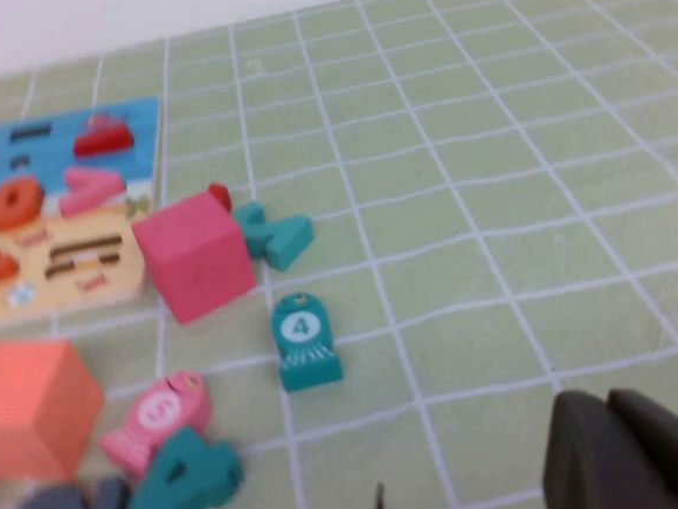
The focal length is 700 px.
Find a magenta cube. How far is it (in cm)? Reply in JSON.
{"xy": [195, 256], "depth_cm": 28.9}
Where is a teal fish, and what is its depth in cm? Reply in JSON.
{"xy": [304, 343], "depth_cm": 27.1}
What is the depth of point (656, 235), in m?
0.311
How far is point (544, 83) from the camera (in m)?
0.423
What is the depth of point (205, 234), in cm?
29.2
